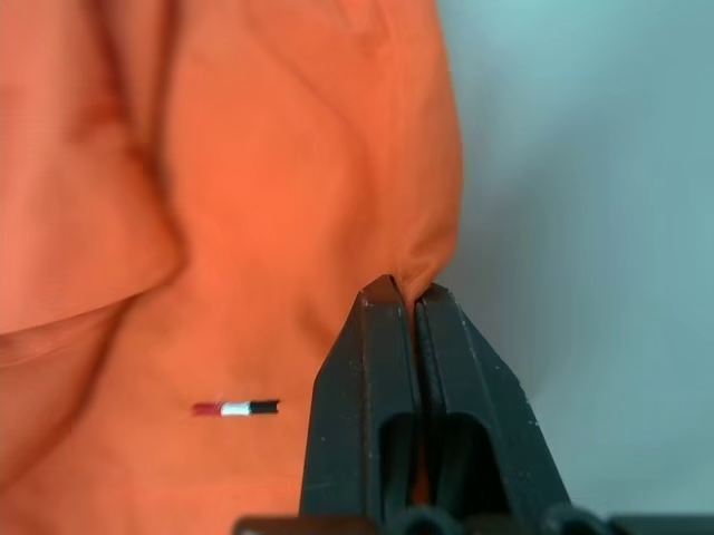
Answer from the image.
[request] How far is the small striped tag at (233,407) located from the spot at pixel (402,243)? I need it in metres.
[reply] About 0.081 m.
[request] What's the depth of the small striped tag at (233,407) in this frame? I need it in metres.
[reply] About 0.131 m.
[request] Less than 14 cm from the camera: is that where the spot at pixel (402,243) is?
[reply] Yes.
